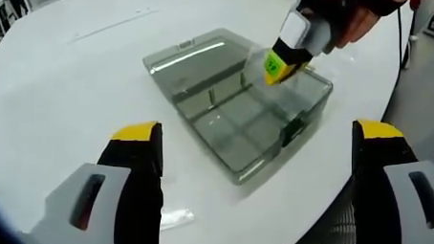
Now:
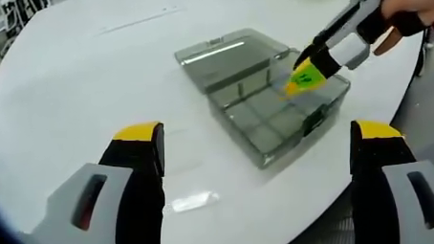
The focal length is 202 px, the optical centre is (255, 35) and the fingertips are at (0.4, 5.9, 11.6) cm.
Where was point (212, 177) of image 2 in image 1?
[188, 194]
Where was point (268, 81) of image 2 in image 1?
[242, 85]
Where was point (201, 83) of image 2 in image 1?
[169, 91]
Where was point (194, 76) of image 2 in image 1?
[162, 83]
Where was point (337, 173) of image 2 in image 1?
[322, 186]
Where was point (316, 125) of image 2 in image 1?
[296, 134]
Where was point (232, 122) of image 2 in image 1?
[201, 136]
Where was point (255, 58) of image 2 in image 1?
[229, 61]
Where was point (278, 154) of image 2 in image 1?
[255, 168]
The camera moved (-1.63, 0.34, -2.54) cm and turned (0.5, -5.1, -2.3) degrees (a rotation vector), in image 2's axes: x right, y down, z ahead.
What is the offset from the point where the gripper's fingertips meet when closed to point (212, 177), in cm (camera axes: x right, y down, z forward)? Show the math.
Match in image 1: (188, 194)
Lens distortion: too large to triangulate
Depth ≈ 17.6 cm
Right of the camera ≈ -4.7 cm
Down from the camera ≈ 15.4 cm
From the fingertips = (right, down, depth) - fingertips = (-4.7, 15.4, 17.6) - (0.4, 5.9, 11.6) = (-5.1, 9.5, 6.0) cm
Between the fingers? no
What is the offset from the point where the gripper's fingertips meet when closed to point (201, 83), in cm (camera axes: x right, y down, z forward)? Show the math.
Match in image 1: (169, 91)
Lens distortion: too large to triangulate
Depth ≈ 26.5 cm
Right of the camera ≈ -7.5 cm
Down from the camera ≈ 6.6 cm
From the fingertips = (right, down, depth) - fingertips = (-7.5, 6.6, 26.5) - (0.4, 5.9, 11.6) = (-7.9, 0.7, 14.9) cm
Between the fingers? no
